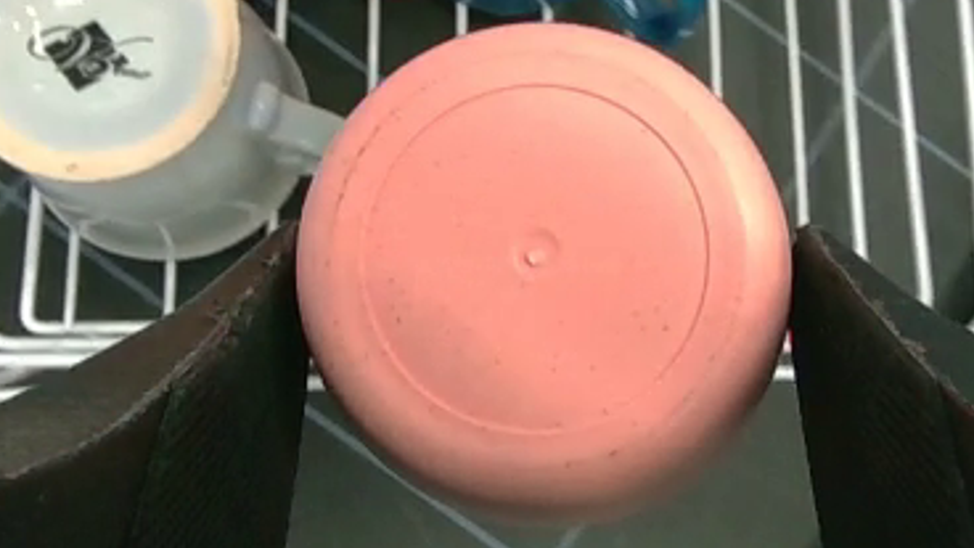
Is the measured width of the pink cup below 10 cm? Yes
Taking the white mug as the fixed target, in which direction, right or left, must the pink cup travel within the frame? left
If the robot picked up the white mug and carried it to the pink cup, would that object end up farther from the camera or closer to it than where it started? closer
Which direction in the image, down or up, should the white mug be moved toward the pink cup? down
